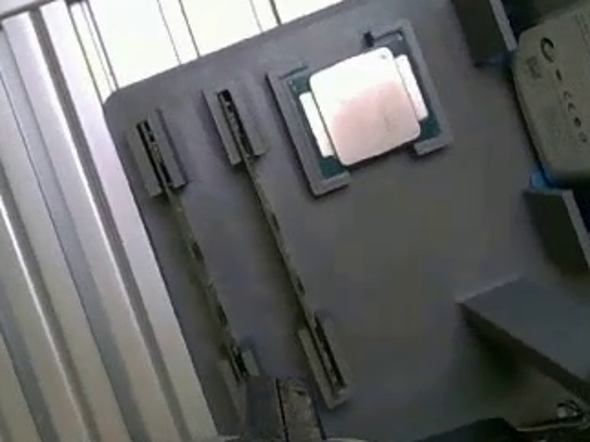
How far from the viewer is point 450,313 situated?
333 millimetres

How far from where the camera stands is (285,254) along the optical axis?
31.9 cm

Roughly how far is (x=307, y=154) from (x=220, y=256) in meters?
0.060

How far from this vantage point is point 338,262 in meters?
0.325

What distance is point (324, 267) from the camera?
32.5 cm

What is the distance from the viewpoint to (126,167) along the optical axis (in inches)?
12.57

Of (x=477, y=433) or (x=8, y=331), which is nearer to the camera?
(x=477, y=433)

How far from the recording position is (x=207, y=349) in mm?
330

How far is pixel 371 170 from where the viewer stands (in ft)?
1.063

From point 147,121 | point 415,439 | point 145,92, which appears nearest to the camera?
point 147,121

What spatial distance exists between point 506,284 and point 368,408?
0.273ft

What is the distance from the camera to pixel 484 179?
1.082ft

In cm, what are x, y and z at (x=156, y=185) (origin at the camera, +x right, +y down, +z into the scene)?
(-5.8, -1.5, 29.4)

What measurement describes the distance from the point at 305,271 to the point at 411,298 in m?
0.049

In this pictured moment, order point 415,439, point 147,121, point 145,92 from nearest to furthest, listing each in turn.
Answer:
point 147,121 < point 145,92 < point 415,439

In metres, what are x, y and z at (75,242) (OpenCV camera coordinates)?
(-0.101, 0.010, 0.324)

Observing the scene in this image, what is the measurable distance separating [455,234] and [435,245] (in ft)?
0.033

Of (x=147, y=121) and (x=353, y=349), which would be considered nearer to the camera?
(x=147, y=121)

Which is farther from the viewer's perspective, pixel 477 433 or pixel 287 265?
pixel 287 265

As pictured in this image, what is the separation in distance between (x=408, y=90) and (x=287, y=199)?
70 mm

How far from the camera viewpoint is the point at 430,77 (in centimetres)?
31.3

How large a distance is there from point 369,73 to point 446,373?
138 mm

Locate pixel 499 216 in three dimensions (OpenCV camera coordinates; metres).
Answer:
(0.090, -0.002, 0.332)
